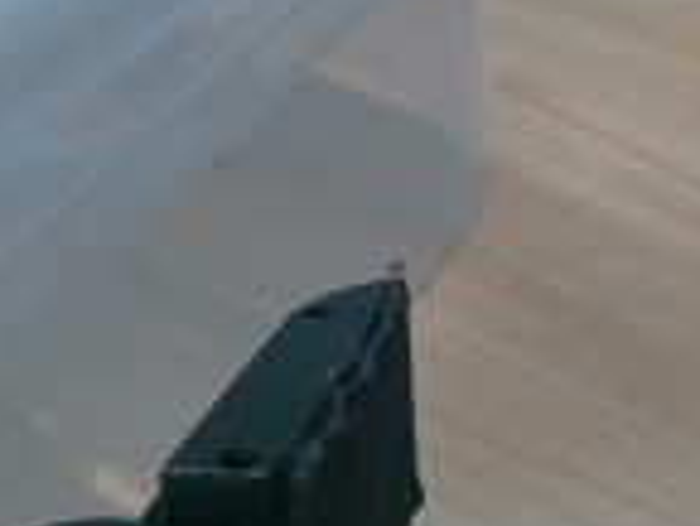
What is the distance between the camera and the box at (12, 123)? (in centimeters) Round it.
=> 14 cm
Could you estimate how far the spot at (528, 45) is from the camera? (in centimeters) Round it.
=> 30 cm
Give the 3D distance separating the box at (12, 123) and the spot at (50, 316). (in centimeters) Round it.
=> 3 cm
Quick check: how far is the spot at (509, 369) from the spot at (403, 60)? (in centimeters) Round it.
=> 7 cm
Say the depth of the spot at (499, 373). (in centimeters) Round it.
=> 24 cm
Is the spot at (50, 316) nearer than 9 cm to the camera or not?
=> No
How far back from the lens is the spot at (403, 60)? (in centimeters) Round it.
=> 22 cm
